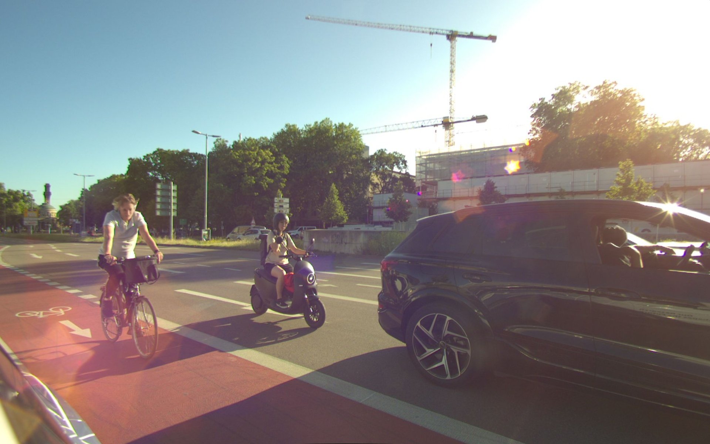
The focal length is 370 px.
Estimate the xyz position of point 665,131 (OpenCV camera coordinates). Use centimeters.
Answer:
(4736, -1295, 5521)

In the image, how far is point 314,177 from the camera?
74.2 metres

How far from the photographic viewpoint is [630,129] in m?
45.8

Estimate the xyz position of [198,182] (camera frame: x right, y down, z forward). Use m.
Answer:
(-30.41, -7.47, 74.14)

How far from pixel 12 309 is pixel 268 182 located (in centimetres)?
5548

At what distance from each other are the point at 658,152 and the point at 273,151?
60499 mm

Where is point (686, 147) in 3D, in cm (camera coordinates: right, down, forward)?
(4780, -1004, 5239)

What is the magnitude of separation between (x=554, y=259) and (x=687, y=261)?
5.50 ft

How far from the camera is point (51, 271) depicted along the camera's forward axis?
1318 cm

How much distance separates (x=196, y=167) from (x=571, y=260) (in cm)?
8164

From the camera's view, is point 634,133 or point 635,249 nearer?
point 635,249

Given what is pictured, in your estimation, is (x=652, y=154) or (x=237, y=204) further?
(x=237, y=204)

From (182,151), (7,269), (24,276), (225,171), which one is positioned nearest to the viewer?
(24,276)

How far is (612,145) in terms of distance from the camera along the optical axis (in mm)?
47094

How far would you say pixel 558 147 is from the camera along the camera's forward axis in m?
51.0

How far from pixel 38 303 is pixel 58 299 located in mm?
397

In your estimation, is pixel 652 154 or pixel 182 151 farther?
pixel 182 151

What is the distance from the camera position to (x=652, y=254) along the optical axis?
3.29 metres

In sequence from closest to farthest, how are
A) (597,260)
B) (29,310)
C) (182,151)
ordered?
(597,260) < (29,310) < (182,151)

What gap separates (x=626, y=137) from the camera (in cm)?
4559

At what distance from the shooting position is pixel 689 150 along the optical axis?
51025 millimetres

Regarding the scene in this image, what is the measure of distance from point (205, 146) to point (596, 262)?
1189 inches

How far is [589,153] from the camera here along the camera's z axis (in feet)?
159
